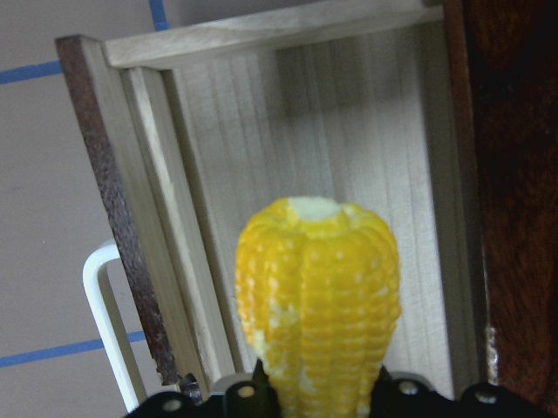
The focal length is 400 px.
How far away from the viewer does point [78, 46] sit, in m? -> It's about 0.135 metres away.
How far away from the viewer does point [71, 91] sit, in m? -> It's about 0.138 metres away.
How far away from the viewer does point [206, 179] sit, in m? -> It's about 0.217 metres away.
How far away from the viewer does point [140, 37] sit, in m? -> It's about 0.152 metres away.
